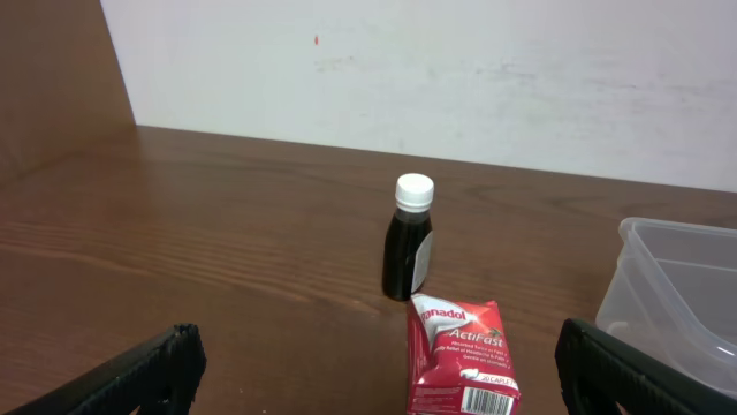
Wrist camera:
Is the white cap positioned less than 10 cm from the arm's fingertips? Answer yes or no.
no
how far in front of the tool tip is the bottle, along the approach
19.6 cm
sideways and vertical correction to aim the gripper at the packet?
5.9 cm right; 12.7 cm down
